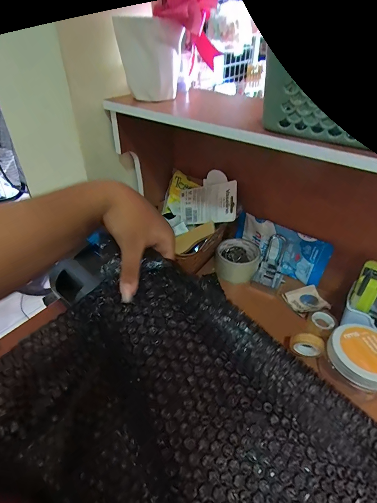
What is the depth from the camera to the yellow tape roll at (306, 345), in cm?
42.0
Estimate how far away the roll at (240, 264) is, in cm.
57.8
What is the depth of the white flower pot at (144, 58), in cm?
41.6
